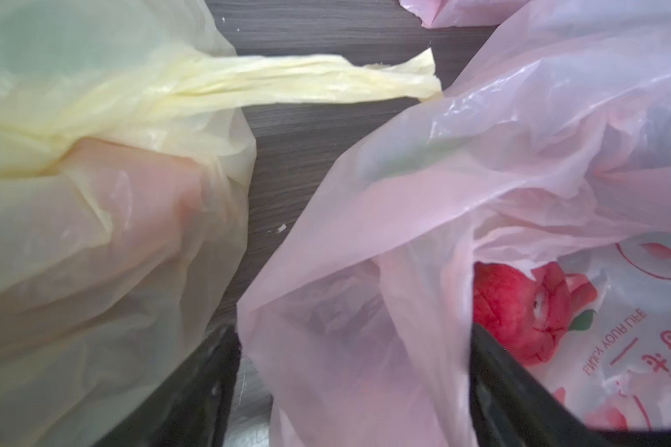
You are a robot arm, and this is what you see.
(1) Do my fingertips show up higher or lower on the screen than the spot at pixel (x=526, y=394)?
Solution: higher
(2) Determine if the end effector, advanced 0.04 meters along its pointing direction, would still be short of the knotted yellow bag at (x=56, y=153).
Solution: no
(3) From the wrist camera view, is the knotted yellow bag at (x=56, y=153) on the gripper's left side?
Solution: yes
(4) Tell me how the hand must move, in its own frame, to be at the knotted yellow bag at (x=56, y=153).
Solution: left: 0.087 meters / up: 0.055 meters / forward: 0.020 meters
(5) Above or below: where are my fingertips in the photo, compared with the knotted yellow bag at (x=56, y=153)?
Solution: below
